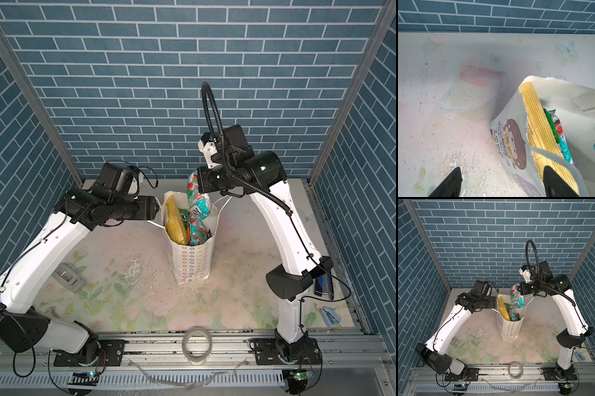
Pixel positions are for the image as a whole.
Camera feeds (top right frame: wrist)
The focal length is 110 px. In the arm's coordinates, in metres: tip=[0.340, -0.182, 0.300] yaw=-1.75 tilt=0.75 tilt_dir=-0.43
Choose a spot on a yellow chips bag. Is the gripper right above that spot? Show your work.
Yellow chips bag: at (539, 122)
Going straight down, the gripper lands at: (481, 147)
Offset right in the image ≈ 0.057 m
Offset up in the image ≈ 0.044 m
Image right, in the arm's axes = (cos(yaw), sin(yaw)) = (cos(-1.75), sin(-1.75)) = (-0.178, -0.984)
Image up, in the arm's axes = (-sin(yaw), cos(yaw)) = (0.984, -0.178)
Move = offset right · image right + offset up · image up = 0.057 · (-0.178, -0.984) + 0.044 · (0.984, -0.178) = (0.033, -0.064) m
New position = tip + move = (0.340, -0.182) + (0.033, -0.064) = (0.373, -0.246) m
Length of the move = √(0.033² + (-0.064)²) = 0.072 m
Lined up (within 0.02 m)? 0.072 ≥ 0.02, so no
